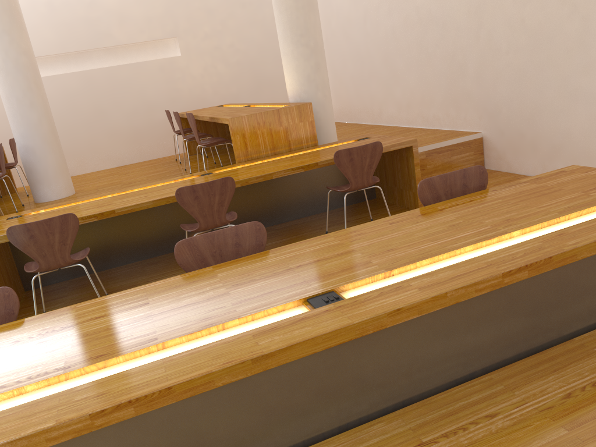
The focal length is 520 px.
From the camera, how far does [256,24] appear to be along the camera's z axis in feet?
25.6

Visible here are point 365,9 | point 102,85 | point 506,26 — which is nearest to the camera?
point 506,26

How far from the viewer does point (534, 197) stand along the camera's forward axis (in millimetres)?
2150

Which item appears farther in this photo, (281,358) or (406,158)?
(406,158)

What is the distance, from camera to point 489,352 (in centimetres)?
158

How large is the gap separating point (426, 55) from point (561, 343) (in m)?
4.68

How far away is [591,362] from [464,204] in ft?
2.78

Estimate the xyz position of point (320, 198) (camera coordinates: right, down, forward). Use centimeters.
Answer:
(20, -23, 468)

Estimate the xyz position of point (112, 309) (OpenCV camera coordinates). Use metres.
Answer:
(-0.63, 0.29, 1.74)

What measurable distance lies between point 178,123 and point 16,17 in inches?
73.1

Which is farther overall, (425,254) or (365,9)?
(365,9)

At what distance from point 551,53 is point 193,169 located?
3.83 metres

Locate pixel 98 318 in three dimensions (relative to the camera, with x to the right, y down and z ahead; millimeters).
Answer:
(-653, 310, 1692)

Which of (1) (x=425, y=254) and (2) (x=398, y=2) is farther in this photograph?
(2) (x=398, y=2)

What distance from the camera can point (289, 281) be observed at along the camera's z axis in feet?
5.63

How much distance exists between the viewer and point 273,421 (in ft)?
4.48

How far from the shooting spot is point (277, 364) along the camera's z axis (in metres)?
1.32

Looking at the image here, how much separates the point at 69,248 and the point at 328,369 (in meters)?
2.25

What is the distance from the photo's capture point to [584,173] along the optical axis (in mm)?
2365

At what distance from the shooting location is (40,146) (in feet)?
17.8

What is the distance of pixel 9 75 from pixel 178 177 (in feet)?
8.08

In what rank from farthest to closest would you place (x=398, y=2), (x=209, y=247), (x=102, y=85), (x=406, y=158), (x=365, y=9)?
(x=102, y=85), (x=365, y=9), (x=398, y=2), (x=406, y=158), (x=209, y=247)

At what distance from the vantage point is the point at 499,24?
464 cm
